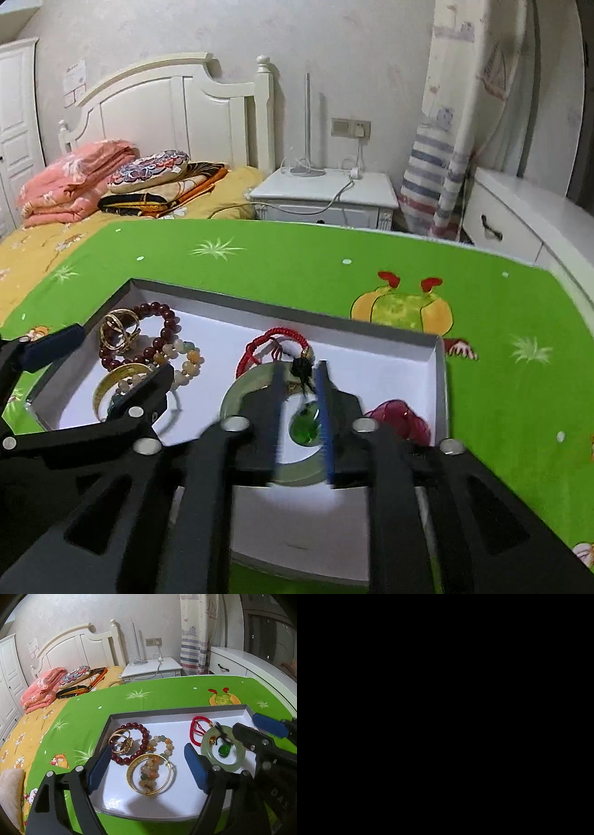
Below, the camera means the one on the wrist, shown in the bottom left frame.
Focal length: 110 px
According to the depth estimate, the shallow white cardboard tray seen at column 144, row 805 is 113 mm from the camera.
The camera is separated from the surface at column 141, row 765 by 159 mm.
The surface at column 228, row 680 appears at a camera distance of 316 mm.
